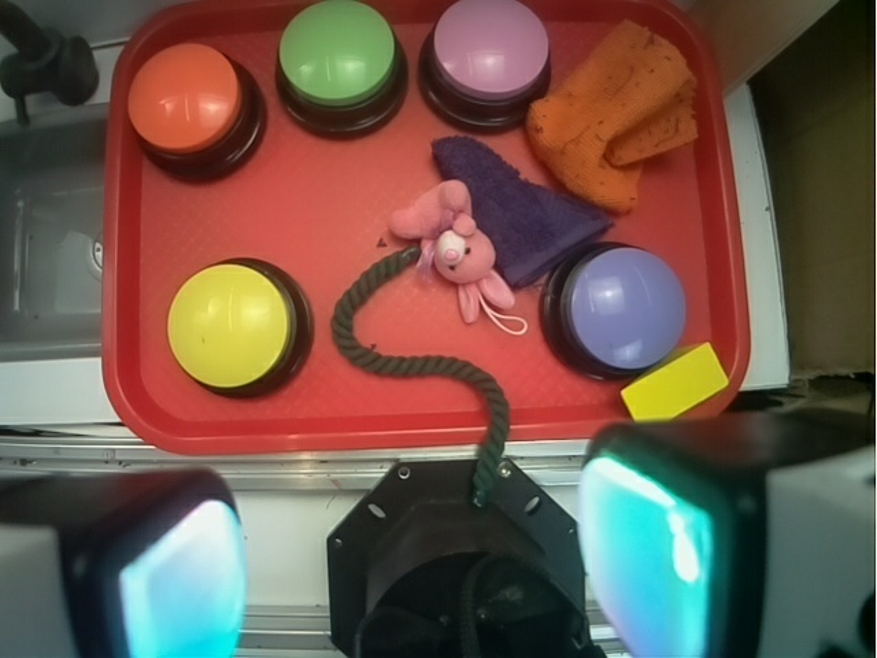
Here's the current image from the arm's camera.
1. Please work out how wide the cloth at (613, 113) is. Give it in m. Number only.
0.096
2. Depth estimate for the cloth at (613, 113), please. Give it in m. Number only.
0.253
